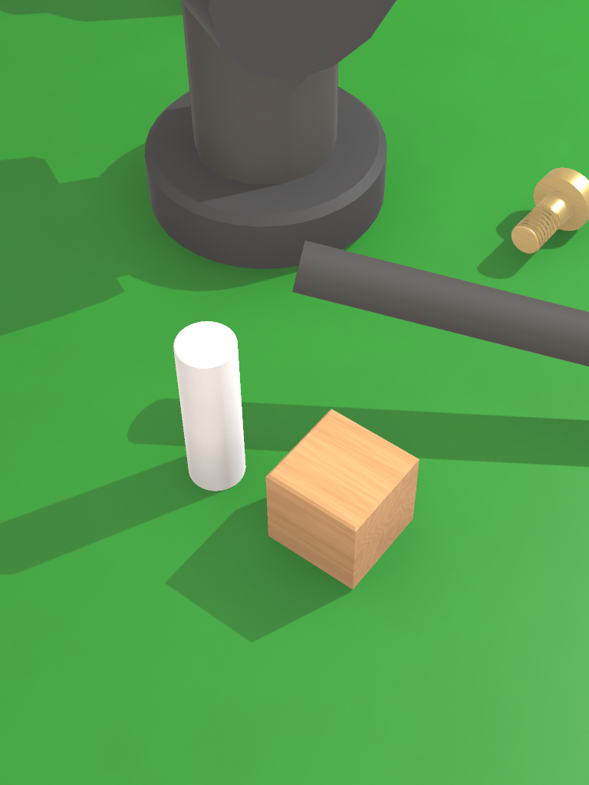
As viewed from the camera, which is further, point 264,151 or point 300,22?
point 264,151

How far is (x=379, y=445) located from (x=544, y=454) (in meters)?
0.09

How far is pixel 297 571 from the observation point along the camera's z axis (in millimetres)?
499

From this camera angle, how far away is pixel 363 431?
490 millimetres

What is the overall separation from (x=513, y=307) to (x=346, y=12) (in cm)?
14.2

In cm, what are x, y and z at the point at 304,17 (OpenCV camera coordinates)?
(0.4, -15.4, 51.6)

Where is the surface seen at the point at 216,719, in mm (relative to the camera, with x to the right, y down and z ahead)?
(-28, 119, 458)

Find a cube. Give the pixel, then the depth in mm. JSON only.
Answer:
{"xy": [341, 497], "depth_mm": 470}

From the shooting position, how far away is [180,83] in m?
0.71

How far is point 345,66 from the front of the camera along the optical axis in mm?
718

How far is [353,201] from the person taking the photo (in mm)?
596

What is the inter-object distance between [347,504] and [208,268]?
0.611 feet

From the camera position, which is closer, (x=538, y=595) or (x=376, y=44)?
(x=538, y=595)

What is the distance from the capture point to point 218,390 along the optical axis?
1.564 feet

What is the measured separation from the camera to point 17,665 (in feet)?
1.55

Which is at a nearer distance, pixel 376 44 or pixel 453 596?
pixel 453 596

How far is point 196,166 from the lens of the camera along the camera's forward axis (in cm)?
60.7

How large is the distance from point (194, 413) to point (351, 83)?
0.965 ft
